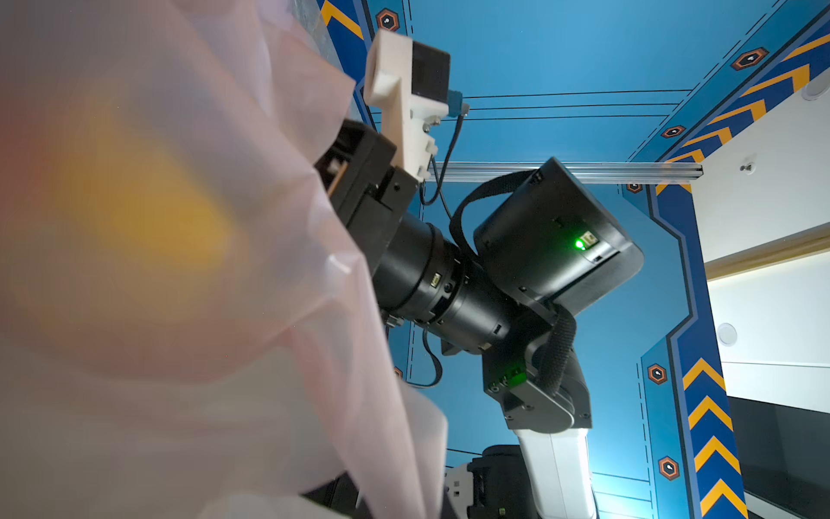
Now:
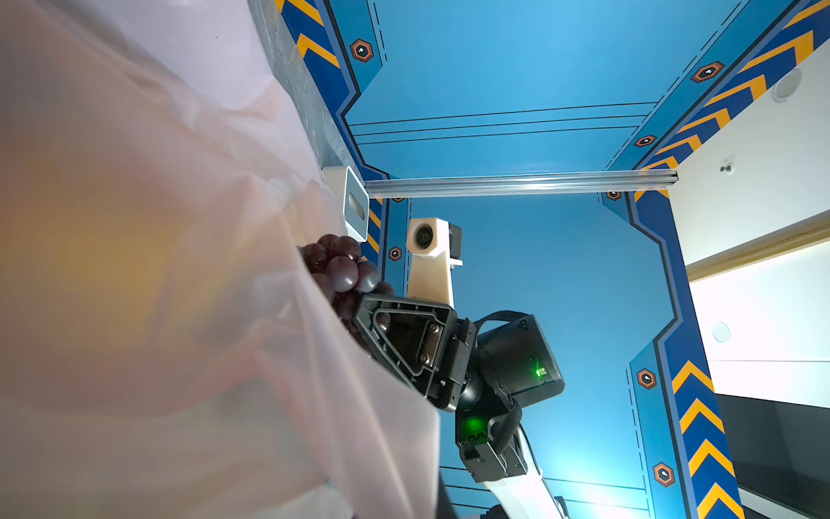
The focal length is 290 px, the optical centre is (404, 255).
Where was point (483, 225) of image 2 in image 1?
hidden
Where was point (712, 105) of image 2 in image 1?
[749, 96]
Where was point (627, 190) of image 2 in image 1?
[648, 182]
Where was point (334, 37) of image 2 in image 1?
[360, 5]
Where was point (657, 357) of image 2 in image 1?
[669, 353]
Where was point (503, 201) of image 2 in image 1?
hidden
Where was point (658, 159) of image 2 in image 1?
[684, 152]
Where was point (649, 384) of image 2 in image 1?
[659, 379]
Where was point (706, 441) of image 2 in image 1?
[713, 438]
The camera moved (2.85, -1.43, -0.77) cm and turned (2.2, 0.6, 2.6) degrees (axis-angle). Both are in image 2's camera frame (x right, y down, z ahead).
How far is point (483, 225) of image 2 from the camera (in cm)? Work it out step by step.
Same point in image 1: hidden, so can't triangulate
Estimated depth ≈ 93.0 cm
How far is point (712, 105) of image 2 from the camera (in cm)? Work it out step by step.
Same point in image 1: (749, 96)
Lens distortion: small, but non-square pixels can throw off triangulation
Estimated depth ≈ 64.0 cm
